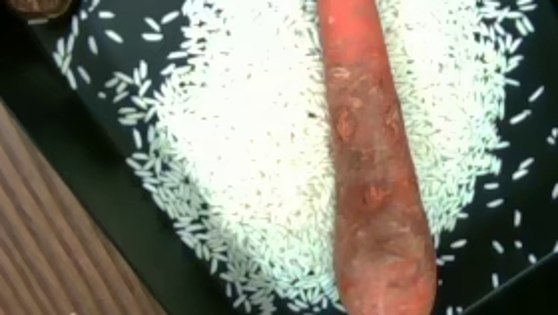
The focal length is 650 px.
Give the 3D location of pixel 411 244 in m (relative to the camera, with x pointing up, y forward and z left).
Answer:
(-0.029, 0.218, -0.045)

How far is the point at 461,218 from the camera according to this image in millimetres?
255

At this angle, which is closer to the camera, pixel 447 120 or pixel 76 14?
pixel 76 14

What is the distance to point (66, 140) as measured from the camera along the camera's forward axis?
0.213m

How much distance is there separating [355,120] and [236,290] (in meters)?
0.084

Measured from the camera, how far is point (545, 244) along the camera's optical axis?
26.3cm

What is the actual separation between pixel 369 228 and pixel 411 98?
54mm

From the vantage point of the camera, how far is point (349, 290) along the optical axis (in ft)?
0.738

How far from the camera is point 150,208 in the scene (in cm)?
23.9

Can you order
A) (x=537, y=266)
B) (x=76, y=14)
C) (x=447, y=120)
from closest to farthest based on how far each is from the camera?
(x=76, y=14) → (x=447, y=120) → (x=537, y=266)

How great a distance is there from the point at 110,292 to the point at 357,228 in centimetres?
9.9

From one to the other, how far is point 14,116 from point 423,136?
0.142 metres

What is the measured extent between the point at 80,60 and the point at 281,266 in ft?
0.345

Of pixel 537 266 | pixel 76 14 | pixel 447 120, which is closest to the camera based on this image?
pixel 76 14

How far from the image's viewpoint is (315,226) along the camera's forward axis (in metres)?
0.246

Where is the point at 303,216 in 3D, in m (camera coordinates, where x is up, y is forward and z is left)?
(-0.022, 0.245, -0.010)

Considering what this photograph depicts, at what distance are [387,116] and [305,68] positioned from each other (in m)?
0.036

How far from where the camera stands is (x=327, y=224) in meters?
0.246

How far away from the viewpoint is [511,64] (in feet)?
0.796

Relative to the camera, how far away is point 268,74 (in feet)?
0.762

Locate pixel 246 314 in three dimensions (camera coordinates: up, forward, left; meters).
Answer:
(-0.061, 0.255, 0.012)

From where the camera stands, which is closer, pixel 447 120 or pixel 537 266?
pixel 447 120

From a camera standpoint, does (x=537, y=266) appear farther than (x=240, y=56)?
Yes
